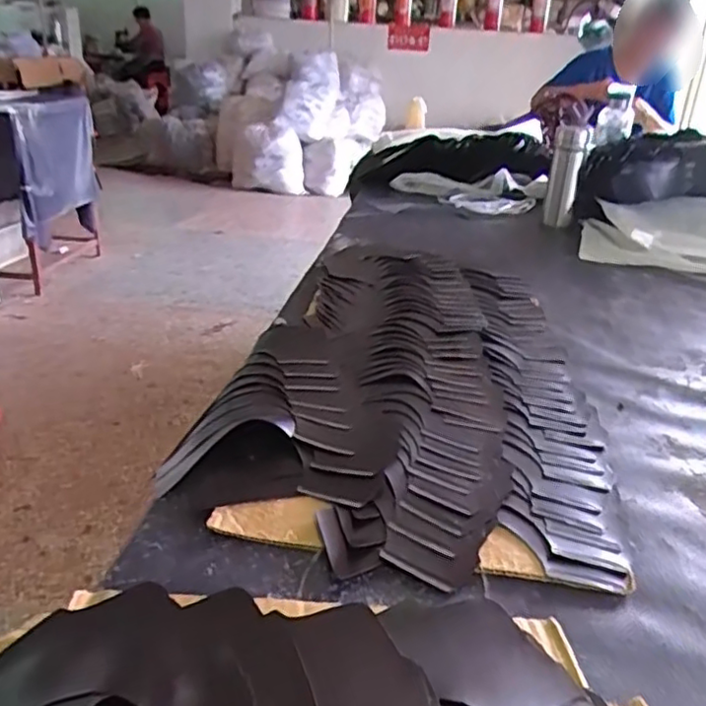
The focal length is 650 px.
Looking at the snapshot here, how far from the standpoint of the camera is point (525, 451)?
543mm

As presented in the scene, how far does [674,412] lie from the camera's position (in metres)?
0.652

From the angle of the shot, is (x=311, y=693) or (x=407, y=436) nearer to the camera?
(x=311, y=693)

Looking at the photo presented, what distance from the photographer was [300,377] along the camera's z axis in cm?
61.9

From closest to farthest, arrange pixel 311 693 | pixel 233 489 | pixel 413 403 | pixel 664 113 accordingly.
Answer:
1. pixel 311 693
2. pixel 233 489
3. pixel 413 403
4. pixel 664 113

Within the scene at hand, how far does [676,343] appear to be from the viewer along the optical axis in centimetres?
80.8

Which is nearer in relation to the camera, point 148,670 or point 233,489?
point 148,670

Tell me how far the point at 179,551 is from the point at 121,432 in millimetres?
1604

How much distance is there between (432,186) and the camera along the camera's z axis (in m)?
1.481

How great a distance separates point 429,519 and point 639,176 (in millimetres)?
1000

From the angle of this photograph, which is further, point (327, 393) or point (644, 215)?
point (644, 215)

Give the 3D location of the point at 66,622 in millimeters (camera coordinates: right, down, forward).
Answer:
(-154, 145, 352)

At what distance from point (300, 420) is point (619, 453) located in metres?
0.277

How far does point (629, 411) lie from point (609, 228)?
643 mm

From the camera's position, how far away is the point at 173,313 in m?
2.710

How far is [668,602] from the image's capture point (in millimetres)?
409

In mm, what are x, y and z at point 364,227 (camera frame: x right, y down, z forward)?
(20, -226, 1173)

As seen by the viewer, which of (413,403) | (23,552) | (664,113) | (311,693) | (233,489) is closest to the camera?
(311,693)

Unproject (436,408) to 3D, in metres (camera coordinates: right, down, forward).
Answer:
(0.076, 0.051, 0.593)

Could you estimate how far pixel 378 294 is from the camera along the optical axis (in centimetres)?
85.8

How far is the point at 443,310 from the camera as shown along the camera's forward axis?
2.691ft

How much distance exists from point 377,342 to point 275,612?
1.287ft

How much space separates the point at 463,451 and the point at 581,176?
898mm
